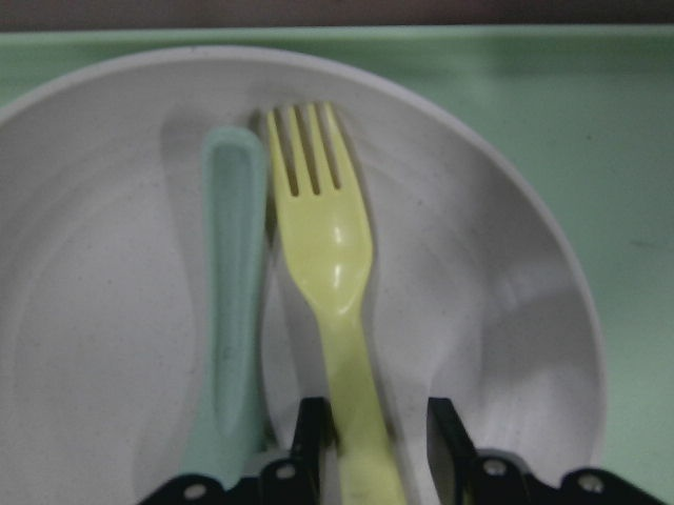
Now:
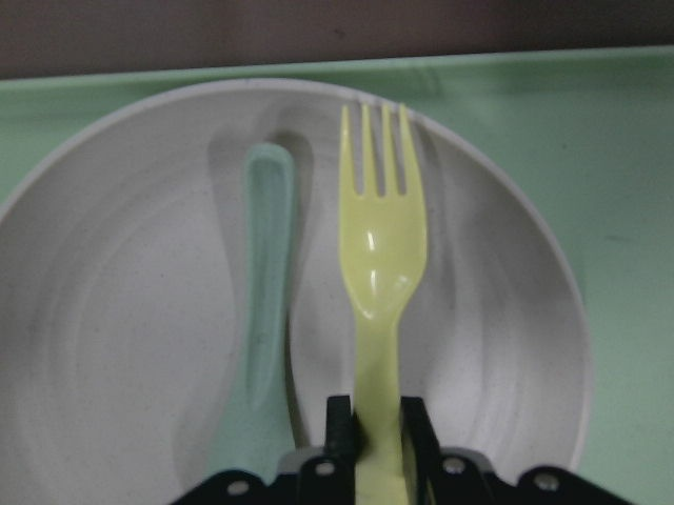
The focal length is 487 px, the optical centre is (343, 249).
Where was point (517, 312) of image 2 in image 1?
[520, 319]
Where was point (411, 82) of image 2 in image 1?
[397, 55]
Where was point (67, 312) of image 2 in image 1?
[0, 326]
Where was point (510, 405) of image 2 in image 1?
[511, 422]
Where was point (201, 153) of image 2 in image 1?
[151, 137]
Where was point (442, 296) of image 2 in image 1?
[435, 301]
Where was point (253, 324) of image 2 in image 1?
[218, 336]
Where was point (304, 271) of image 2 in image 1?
[277, 275]
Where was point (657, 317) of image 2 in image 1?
out of view
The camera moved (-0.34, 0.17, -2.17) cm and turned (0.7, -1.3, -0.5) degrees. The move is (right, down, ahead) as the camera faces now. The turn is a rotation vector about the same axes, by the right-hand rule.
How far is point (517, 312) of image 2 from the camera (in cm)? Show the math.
Match in image 1: (520, 319)
Lens distortion: small
Without the rotation = (520, 319) rotated by (-0.7, 1.3, 0.5) degrees = (532, 327)
Parallax in x = 532 - 517 = 15 px
Pixels from centre = 532 - 343 = 189 px
Depth = (focal length * move right - pixels from centre * move ahead) / parallax = (487 * (-0.34) - 189 * (-2.17)) / 15 = (-165.58 - (-410.13)) / 15 = 244.55 / 15 = 16.3 cm
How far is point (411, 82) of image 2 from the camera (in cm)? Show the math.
Match in image 1: (397, 55)
Lens distortion: small
Without the rotation = (397, 55) rotated by (-0.7, 1.3, 0.5) degrees = (410, 62)
Parallax in y = 62 - 82 = -20 px
Pixels from centre = 62 - 249 = -187 px
Depth = (focal length * move down - pixels from centre * move ahead) / parallax = (487 * 0.17 - (-187) * (-2.17)) / (-20) = (82.79 - 405.79) / (-20) = -323 / (-20) = 16.1 cm
